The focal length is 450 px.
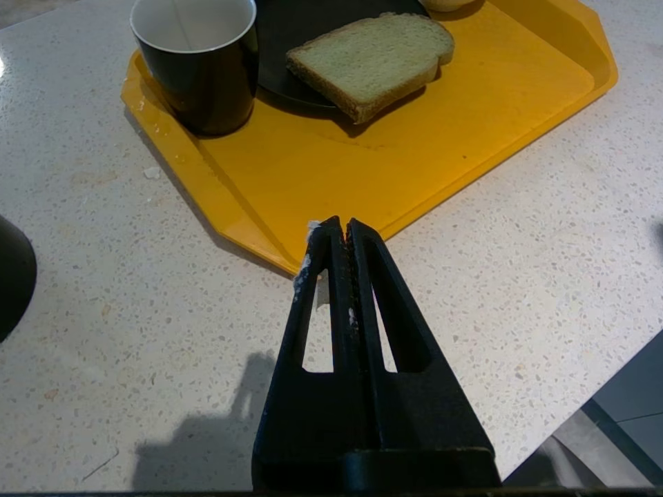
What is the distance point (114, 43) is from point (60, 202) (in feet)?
0.637

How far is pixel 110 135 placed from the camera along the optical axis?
0.382 m

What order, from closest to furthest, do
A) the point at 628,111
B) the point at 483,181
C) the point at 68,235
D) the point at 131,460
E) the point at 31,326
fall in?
the point at 131,460 → the point at 31,326 → the point at 68,235 → the point at 483,181 → the point at 628,111

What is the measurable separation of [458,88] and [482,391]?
0.279m

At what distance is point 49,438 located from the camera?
26.3 centimetres

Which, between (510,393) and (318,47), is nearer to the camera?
(510,393)

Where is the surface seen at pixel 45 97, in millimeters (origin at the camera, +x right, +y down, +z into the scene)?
(-266, -140, 398)

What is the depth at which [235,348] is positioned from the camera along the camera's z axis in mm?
300

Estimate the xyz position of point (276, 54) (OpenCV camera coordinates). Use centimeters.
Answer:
(-5.3, -18.5, 42.6)

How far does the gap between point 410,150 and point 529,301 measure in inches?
6.12

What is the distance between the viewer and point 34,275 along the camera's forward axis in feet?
1.021

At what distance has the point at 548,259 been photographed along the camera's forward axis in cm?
35.1

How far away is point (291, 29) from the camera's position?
1.457 ft

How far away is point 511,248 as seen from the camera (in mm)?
354

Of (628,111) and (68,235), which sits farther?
(628,111)

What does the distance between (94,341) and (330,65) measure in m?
0.290

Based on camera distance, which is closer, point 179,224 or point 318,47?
point 179,224

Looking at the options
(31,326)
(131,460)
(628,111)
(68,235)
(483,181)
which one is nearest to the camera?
(131,460)

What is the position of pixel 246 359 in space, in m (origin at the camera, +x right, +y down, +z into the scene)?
(-0.058, 0.074, 0.297)

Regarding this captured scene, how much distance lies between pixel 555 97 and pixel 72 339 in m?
0.458

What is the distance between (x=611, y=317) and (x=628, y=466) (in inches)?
39.14

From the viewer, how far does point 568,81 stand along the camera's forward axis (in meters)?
0.447

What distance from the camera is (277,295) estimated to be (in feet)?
1.052
